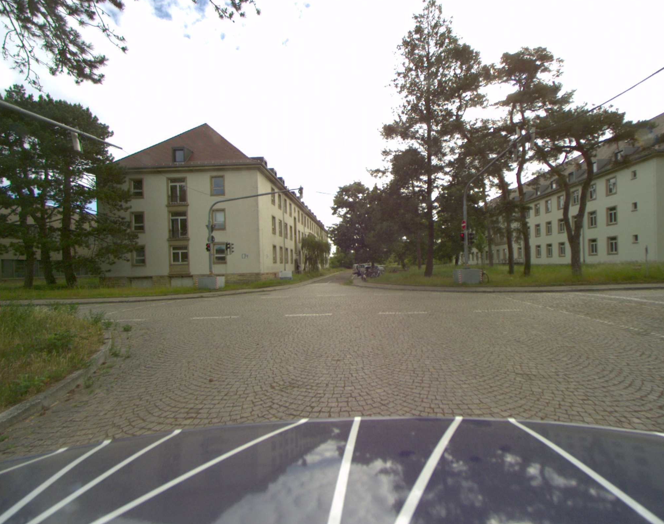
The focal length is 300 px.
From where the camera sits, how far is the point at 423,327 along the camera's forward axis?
25.0ft

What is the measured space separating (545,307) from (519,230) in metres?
10.9

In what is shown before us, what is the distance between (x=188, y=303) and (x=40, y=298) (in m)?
10.3

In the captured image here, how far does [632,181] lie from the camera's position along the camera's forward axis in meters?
30.0

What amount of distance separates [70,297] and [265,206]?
18138 mm

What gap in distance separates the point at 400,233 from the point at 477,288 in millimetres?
7254

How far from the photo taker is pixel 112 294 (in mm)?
19519

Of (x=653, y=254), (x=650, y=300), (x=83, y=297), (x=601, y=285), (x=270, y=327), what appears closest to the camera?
(x=270, y=327)

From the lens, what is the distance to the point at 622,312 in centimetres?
849

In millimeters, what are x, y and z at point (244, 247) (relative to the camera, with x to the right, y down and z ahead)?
(-8758, -1475, 31558)

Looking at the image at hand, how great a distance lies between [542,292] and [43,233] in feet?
115

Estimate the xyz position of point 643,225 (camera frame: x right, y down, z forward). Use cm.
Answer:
(3275, -383, 2877)

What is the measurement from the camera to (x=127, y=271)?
32.8 metres

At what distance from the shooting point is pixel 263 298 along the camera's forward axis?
16613 mm

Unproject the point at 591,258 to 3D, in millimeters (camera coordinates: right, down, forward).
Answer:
(33600, -474, 35985)

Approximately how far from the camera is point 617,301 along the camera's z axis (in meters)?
10.5

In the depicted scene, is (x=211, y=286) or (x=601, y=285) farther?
(x=211, y=286)

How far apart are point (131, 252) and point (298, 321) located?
25.2m

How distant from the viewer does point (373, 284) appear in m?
23.9

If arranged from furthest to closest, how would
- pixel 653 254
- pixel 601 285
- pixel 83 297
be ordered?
pixel 653 254, pixel 83 297, pixel 601 285

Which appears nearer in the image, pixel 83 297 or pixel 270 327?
pixel 270 327

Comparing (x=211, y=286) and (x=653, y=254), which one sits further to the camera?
(x=653, y=254)

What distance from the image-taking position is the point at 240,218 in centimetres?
3160
